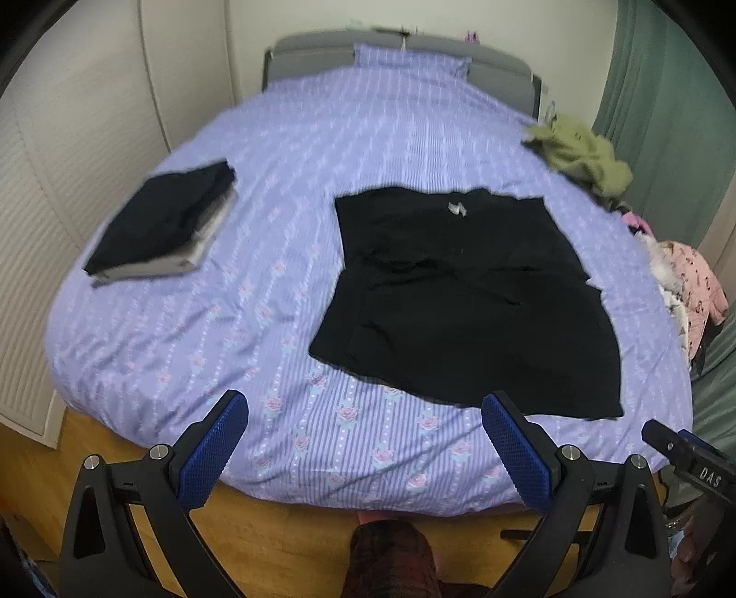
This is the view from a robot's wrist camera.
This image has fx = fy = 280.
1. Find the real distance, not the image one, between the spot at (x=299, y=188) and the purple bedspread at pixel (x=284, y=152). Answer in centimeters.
About 20.6 cm.
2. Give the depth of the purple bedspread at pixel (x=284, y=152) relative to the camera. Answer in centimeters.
About 64.4 cm.
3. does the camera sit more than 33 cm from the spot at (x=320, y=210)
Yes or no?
Yes.
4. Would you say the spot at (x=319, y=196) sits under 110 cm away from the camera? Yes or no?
Yes.
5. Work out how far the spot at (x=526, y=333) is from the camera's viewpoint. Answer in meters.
About 0.364 m.
